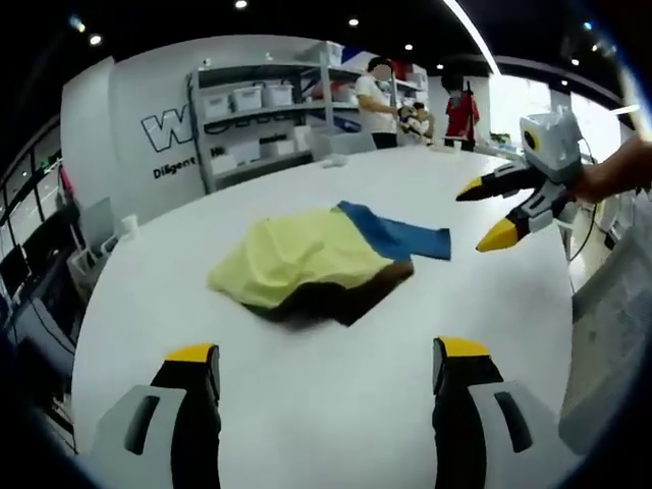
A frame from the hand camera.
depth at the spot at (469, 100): 1.41 meters
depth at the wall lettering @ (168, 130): 1.66 meters
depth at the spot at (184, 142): 1.84 meters
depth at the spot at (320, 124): 2.92 meters
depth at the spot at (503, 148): 2.25 meters
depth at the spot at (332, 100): 2.67 meters
